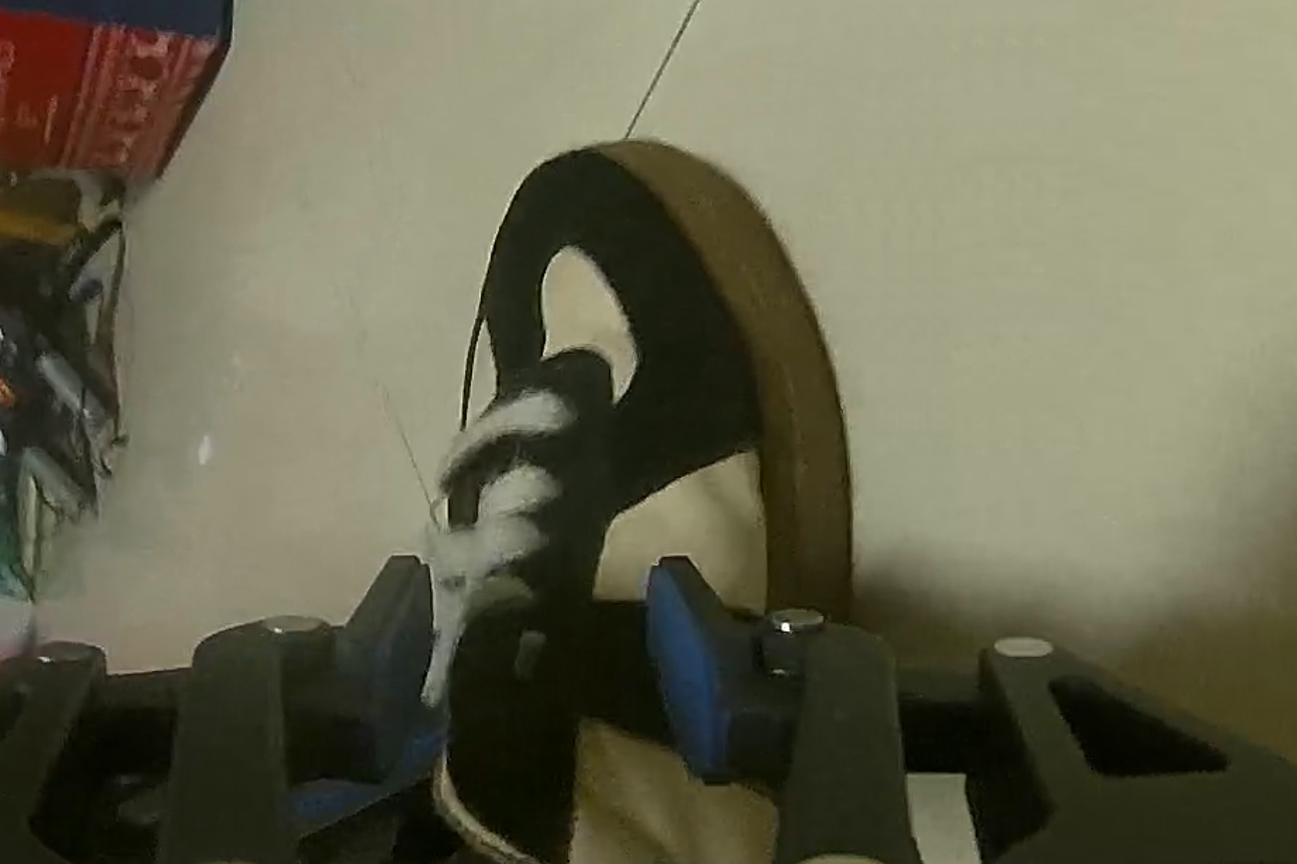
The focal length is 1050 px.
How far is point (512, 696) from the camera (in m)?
0.18
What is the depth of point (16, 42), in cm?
65.4
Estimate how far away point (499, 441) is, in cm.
22.4
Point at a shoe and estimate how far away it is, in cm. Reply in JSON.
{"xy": [660, 412], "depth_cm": 20.7}
